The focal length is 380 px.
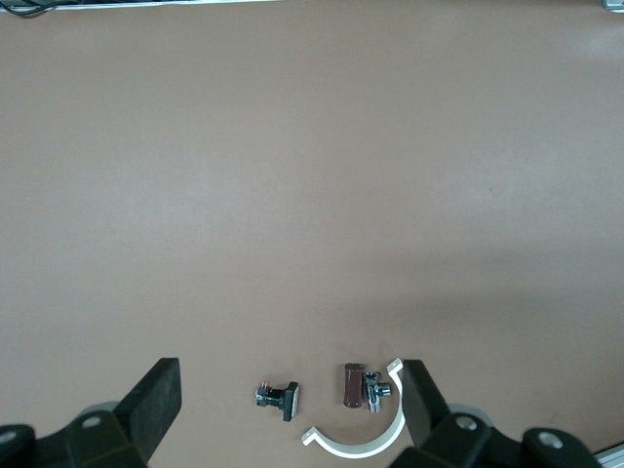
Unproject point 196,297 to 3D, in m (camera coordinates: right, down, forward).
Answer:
(-0.188, 0.095, 0.598)

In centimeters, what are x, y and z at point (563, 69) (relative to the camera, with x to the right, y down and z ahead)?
(39.1, -26.6, 59.0)

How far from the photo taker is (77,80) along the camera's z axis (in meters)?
0.586

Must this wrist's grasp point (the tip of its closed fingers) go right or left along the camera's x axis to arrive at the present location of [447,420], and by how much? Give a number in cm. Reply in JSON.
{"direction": "right", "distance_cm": 4.8}

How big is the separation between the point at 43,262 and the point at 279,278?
0.376 m

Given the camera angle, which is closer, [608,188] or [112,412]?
[112,412]

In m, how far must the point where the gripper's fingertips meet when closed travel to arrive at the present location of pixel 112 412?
0.073

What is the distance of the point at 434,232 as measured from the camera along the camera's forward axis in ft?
1.956

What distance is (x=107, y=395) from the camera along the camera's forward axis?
0.602m

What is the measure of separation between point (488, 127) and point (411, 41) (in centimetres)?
18.1

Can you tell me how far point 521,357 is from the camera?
60.4 centimetres

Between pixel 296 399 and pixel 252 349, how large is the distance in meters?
0.104

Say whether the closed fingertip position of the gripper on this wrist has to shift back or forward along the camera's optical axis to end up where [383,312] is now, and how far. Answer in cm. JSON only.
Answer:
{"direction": "forward", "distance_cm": 43.5}

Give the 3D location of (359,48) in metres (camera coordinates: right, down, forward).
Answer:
(0.069, -0.297, 0.587)

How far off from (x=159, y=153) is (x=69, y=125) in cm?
14.8

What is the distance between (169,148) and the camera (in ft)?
1.935

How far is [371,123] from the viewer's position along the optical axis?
1.937 feet

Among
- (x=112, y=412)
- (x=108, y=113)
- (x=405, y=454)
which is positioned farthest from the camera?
(x=108, y=113)

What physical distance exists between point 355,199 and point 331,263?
108 mm

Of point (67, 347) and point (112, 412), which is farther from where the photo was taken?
point (67, 347)

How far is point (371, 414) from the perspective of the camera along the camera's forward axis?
0.605 m

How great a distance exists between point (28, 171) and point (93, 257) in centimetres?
16.9

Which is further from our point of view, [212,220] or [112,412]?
[212,220]

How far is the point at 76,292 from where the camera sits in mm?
596

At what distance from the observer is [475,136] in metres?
0.592

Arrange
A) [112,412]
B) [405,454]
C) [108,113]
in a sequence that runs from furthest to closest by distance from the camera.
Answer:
[108,113]
[112,412]
[405,454]

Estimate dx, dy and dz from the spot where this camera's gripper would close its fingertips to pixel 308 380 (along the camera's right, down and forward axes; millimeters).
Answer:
(0, 166, 439)
